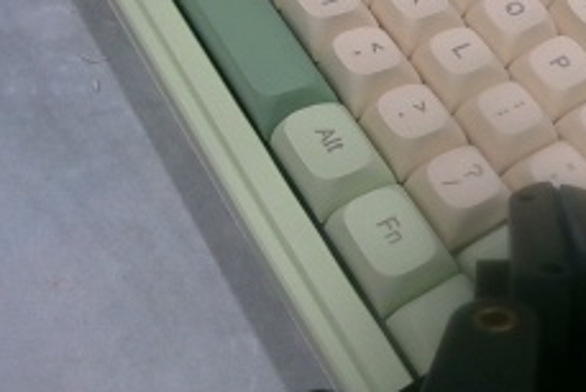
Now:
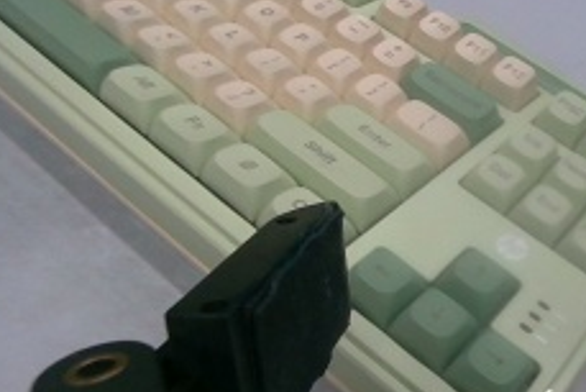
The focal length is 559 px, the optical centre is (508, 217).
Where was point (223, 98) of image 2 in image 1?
[437, 184]
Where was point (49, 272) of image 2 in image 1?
out of view
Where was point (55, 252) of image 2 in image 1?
[190, 376]
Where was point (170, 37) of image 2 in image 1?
[375, 51]
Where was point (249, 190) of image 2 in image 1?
hidden
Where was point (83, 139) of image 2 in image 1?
[240, 216]
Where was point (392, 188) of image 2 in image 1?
out of view
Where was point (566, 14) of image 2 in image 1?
out of view
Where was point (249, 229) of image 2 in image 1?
out of view
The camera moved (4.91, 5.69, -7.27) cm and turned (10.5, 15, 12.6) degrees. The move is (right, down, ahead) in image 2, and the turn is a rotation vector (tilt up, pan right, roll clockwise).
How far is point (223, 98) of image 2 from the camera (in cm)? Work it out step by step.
In image 1: (437, 184)
Lens distortion: small
Without the rotation = (437, 184) rotated by (-10.5, -15, -12.6) degrees = (285, 323)
Disparity in y = 323 - 98 = 225 px
Pixels from centre = 323 - 217 = 106 px
Depth = (focal length × move down - pixels from centre × move ahead) / disparity = (559 × 5.69 - 106 × (-7.27)) / 225 = (3180.71 - (-770.62)) / 225 = 3951.33 / 225 = 17.6 cm
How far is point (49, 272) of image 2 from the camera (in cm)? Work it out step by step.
In image 1: out of view, so can't triangulate
Depth by eye ≈ 15.3 cm
